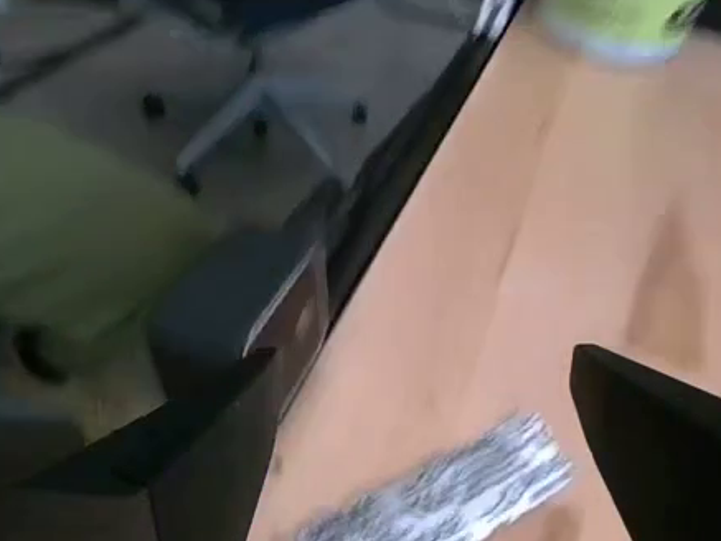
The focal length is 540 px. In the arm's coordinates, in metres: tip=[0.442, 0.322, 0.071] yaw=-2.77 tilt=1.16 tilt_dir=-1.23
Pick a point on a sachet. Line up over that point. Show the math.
Sachet: at (433, 492)
Spot straight below the gripper: (405, 501)
Offset right in the picture ≈ 0.008 m
Offset up in the picture ≈ 0.003 m
Picture right, in the arm's axes = (cos(yaw), sin(yaw)) = (cos(-2.77), sin(-2.77)) = (-0.932, -0.363)
Picture up, in the arm's axes = (-sin(yaw), cos(yaw)) = (0.363, -0.932)
Move = offset right × picture right + offset up × picture up = 0.008 × (-0.932, -0.363) + 0.003 × (0.363, -0.932) = (-0.006, -0.006) m
Goal = tip + move = (0.442, 0.322) + (-0.006, -0.006) = (0.436, 0.316) m
Length of the move = √((-0.006)² + (-0.006)²) = 0.008 m
Lined up to begin with (within 0.02 m)? 0.008 < 0.02, so yes
